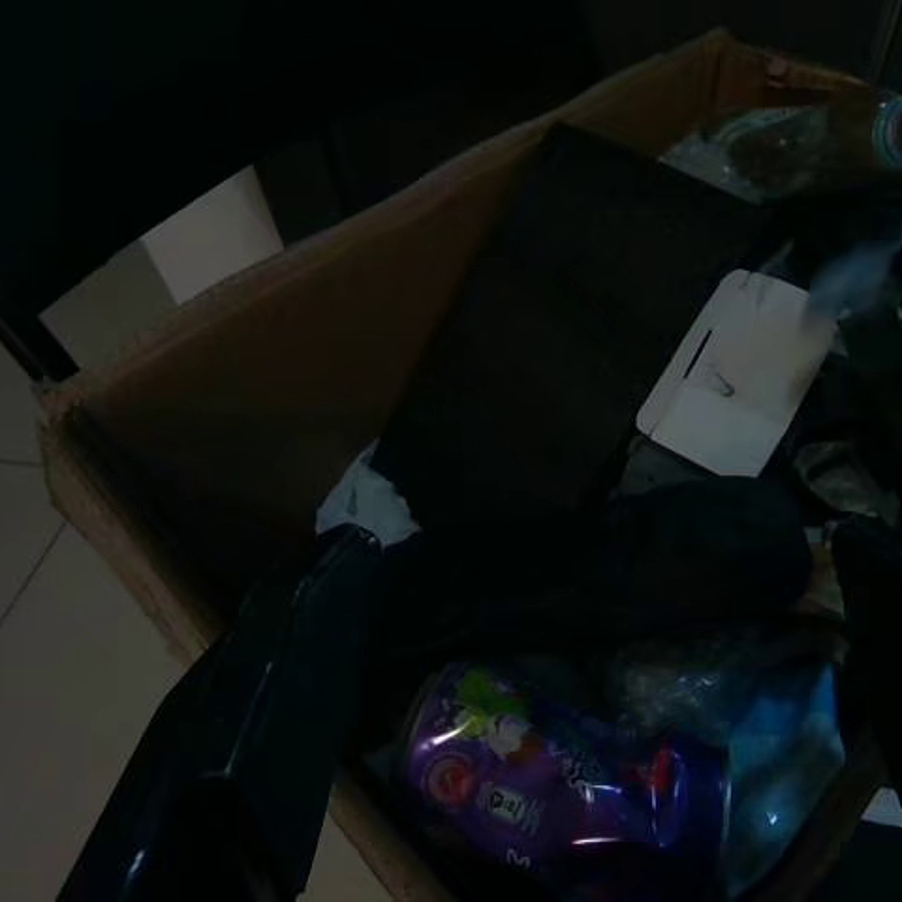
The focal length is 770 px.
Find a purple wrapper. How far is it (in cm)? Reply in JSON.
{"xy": [611, 816], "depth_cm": 23.1}
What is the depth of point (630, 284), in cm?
37.5
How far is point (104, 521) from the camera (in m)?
0.278
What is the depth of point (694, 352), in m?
0.348
